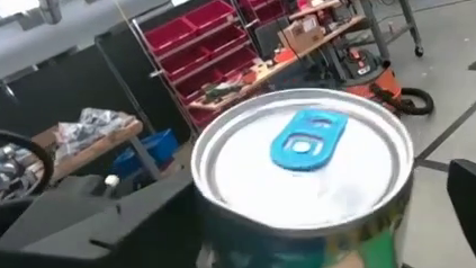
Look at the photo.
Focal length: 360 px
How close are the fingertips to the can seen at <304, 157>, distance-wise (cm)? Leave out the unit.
2.4

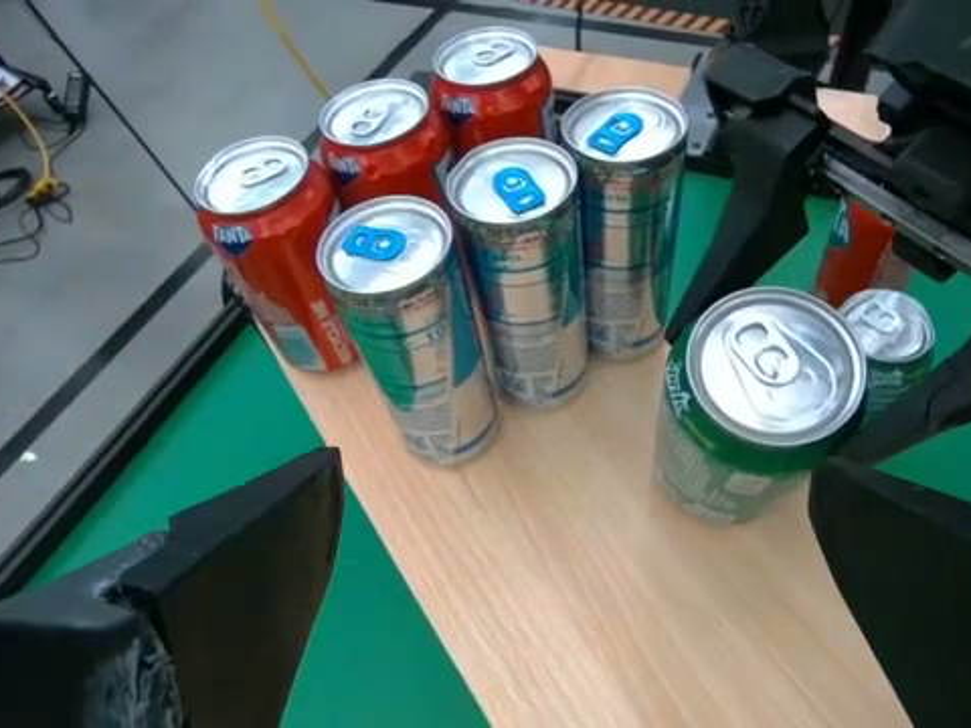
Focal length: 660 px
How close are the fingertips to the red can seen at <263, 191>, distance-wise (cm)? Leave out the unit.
24.2

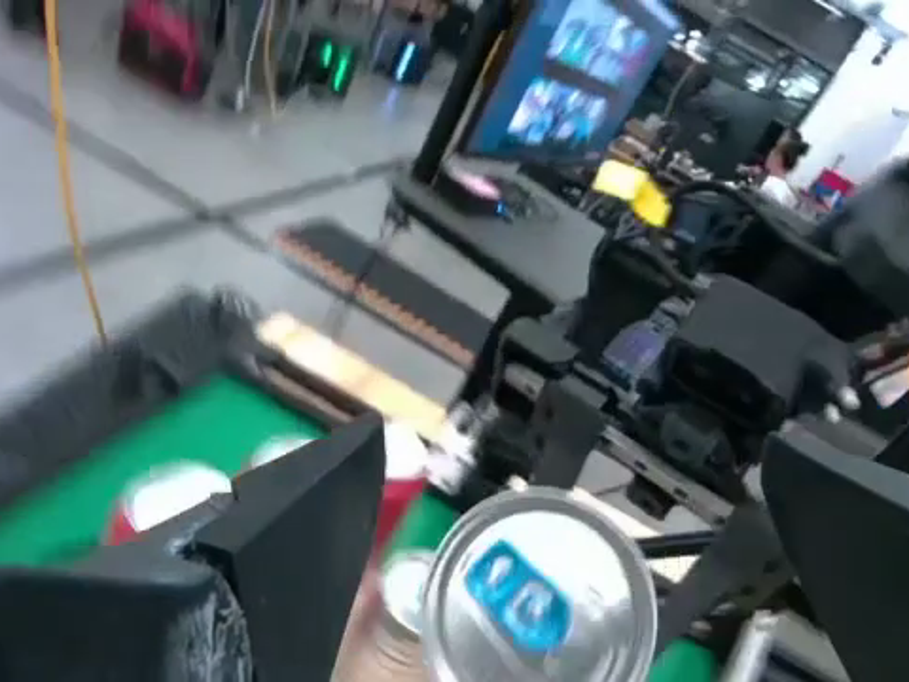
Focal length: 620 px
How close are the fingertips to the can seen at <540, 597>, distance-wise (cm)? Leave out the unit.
5.1

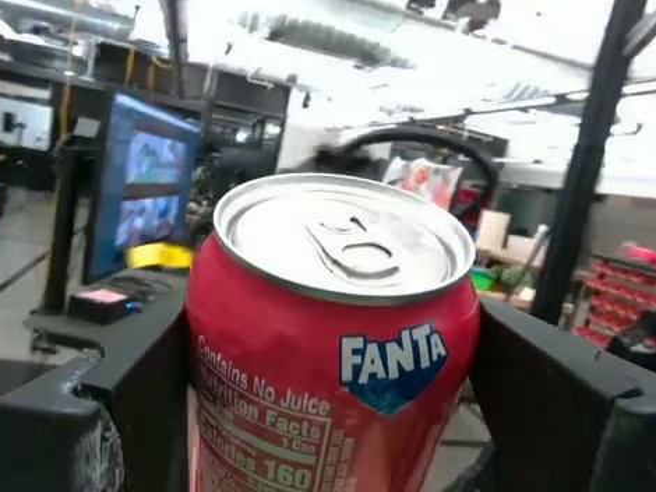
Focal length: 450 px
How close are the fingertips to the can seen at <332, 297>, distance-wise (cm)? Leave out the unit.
3.5

